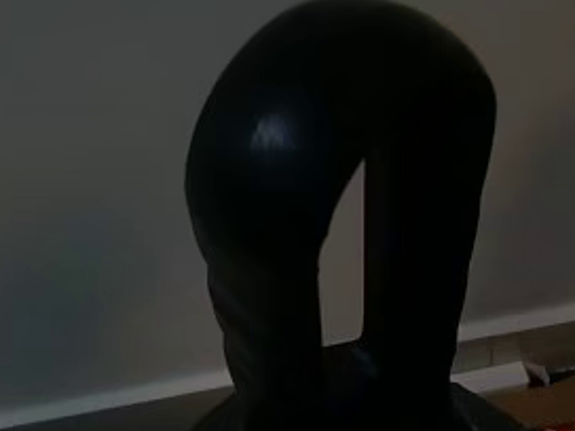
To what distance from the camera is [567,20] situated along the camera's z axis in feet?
1.618

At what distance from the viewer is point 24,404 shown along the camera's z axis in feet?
2.394

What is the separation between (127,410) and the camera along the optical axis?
2.424 feet

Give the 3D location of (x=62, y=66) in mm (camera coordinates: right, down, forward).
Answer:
(-120, -78, 469)

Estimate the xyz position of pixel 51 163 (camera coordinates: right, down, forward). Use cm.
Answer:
(-14.0, -3.0, 51.9)

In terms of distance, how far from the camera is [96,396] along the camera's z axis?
73.1 cm

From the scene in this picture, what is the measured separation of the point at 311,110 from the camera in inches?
2.73

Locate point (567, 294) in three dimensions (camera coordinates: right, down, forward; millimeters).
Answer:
(230, 66, 700)

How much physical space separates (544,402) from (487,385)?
0.051m

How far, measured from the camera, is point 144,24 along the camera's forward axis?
458 millimetres

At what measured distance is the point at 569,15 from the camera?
1.611ft

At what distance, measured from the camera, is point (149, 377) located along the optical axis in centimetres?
71.9

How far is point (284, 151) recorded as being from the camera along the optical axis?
0.070 m
